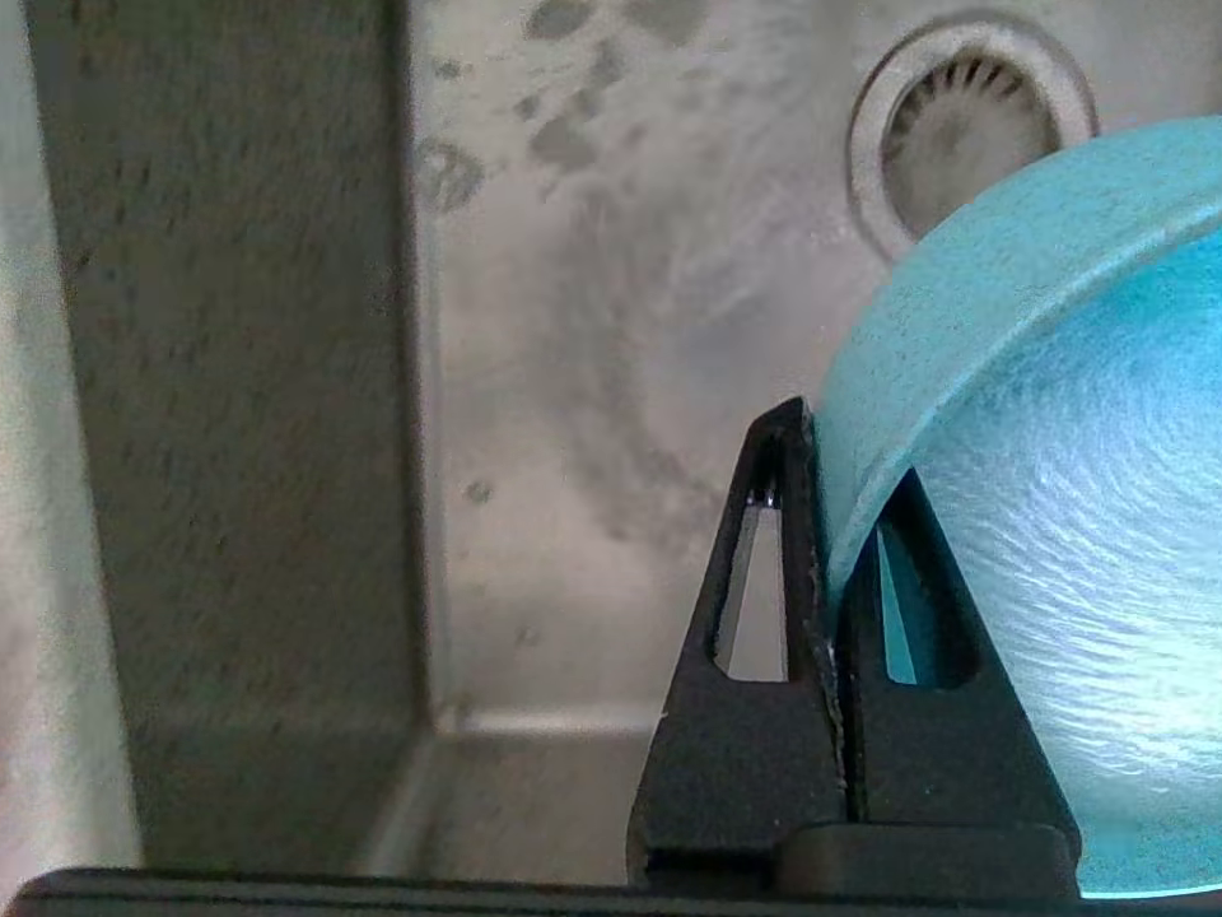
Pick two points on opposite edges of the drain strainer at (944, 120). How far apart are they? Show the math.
Actual size ≈ 11.0 cm
Edges: (849, 180), (1061, 48)
Size in the image = √((1061 − 849)² + (180 − 48)²) = 250 px
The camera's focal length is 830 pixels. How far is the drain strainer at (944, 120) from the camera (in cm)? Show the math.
Distance = focal length × actual size / size in the image = 830 × 11.0 / 250 = 36.5 cm
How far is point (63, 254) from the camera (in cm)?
13.6
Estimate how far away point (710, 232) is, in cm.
35.6
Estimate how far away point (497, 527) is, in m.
0.367
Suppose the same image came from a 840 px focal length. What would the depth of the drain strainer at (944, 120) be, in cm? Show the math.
Distance = focal length × actual size / size in the image = 840 × 11.0 / 250 = 37.0 cm
